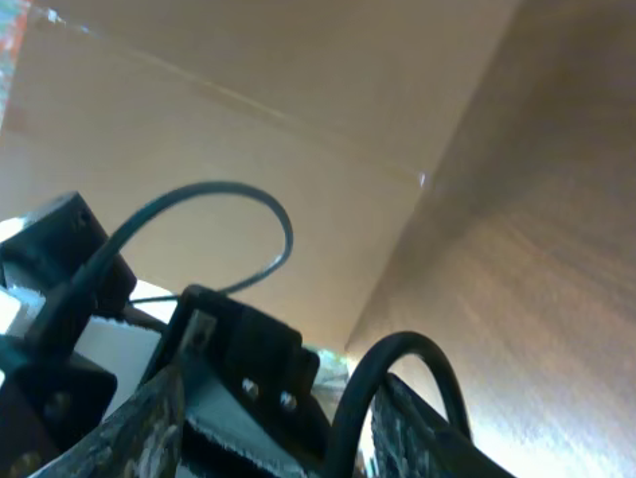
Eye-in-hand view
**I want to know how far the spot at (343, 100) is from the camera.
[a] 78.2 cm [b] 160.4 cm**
a

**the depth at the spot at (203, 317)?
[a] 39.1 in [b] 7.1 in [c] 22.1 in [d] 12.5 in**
b

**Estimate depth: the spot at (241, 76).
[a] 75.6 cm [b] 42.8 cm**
a

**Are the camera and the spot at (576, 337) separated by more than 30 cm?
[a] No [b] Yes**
b

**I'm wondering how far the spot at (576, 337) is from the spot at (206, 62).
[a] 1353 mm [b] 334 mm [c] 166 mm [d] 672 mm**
d

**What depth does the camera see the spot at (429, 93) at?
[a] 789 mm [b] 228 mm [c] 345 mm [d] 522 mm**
a

